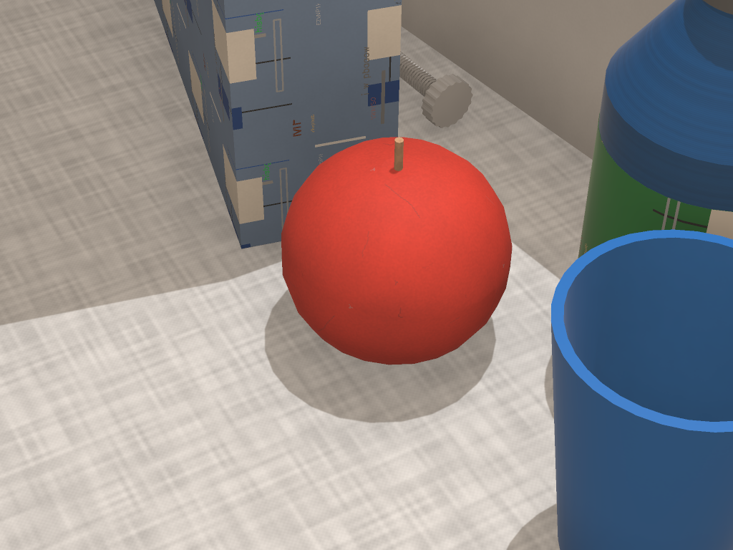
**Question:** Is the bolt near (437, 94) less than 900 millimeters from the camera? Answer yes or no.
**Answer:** yes

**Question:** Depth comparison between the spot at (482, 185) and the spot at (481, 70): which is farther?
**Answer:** spot at (481, 70)

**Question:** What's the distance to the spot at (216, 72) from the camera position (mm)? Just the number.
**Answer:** 455

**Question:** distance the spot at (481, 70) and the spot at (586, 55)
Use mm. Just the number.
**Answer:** 62

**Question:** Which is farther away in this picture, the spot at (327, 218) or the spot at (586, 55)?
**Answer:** spot at (586, 55)

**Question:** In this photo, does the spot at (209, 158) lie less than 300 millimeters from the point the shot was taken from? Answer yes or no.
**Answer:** no

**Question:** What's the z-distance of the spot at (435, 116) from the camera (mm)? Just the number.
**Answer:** 521

